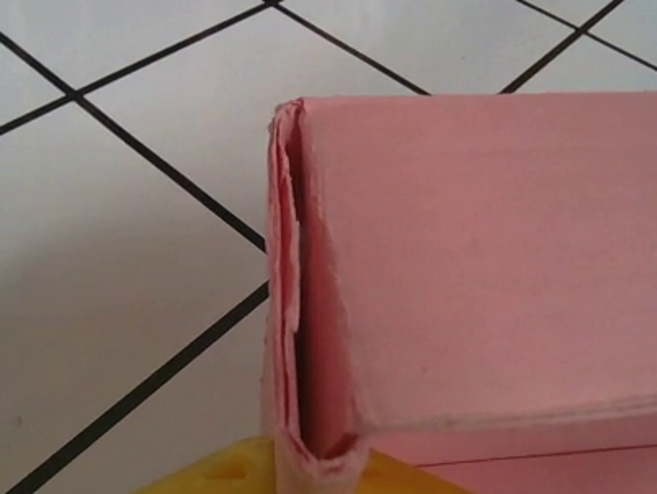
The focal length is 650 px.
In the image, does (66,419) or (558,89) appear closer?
(66,419)

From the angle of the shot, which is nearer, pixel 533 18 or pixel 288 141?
pixel 288 141

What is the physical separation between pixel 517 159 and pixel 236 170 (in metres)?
0.14

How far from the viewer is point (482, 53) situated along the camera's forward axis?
0.900 ft

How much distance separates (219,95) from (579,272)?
0.18 m

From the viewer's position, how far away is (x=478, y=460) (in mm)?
147

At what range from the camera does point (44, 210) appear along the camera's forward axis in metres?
0.18

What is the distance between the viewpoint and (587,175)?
0.228 feet

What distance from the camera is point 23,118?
0.20 metres

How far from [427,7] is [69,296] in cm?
20.7

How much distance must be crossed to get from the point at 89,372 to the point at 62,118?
3.72 inches

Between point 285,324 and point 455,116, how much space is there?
3.1 cm

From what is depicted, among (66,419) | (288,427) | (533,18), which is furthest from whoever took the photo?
(533,18)

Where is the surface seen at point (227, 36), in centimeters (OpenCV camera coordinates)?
(-3.9, -8.2, 25.0)

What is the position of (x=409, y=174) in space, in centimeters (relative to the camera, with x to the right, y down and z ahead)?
(0.8, -0.7, 6.6)

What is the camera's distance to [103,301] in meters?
0.17

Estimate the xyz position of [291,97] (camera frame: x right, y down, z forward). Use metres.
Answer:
(-0.014, -0.055, 0.237)

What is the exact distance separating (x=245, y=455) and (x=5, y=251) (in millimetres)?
117

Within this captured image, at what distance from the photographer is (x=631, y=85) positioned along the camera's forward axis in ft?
0.91

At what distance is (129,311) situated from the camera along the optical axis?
16.4 centimetres

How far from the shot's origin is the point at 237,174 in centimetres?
20.3

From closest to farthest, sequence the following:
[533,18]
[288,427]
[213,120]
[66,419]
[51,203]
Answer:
[288,427] → [66,419] → [51,203] → [213,120] → [533,18]

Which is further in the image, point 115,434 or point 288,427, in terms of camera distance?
point 115,434
